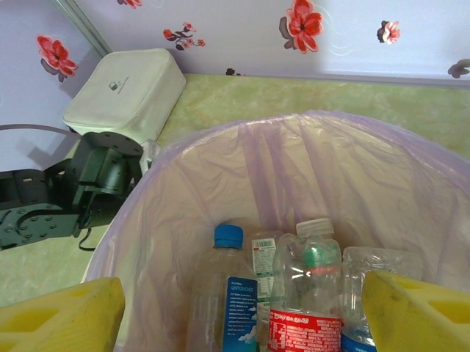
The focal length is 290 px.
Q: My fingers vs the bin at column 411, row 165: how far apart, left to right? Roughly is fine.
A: Right 11 cm.
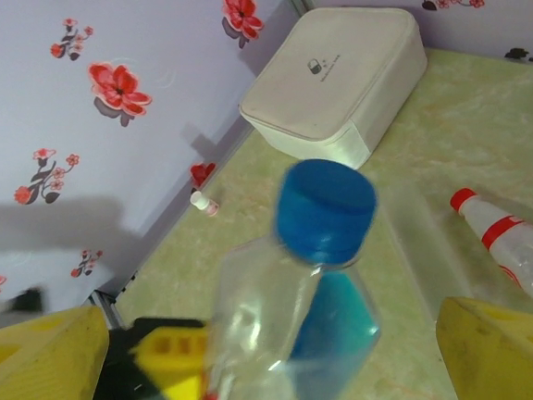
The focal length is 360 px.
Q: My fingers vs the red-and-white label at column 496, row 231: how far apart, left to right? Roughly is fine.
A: Right 24 cm.
